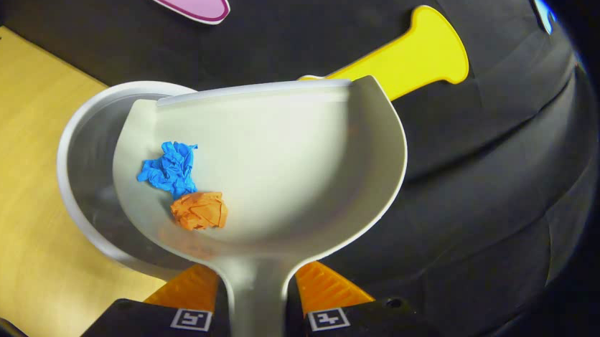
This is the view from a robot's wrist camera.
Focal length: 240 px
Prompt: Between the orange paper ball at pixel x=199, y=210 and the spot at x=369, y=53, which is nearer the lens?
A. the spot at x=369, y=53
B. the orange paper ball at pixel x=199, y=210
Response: B. the orange paper ball at pixel x=199, y=210

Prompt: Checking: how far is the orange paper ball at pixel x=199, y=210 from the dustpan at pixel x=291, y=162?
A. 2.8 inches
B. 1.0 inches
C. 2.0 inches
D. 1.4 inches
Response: A. 2.8 inches

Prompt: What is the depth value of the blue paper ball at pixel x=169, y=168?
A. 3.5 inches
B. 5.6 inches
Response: B. 5.6 inches

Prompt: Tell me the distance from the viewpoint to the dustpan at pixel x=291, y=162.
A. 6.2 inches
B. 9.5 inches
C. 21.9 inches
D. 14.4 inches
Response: A. 6.2 inches

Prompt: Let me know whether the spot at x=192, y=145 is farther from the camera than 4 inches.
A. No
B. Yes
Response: B. Yes

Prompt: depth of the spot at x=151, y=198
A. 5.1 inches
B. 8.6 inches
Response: A. 5.1 inches

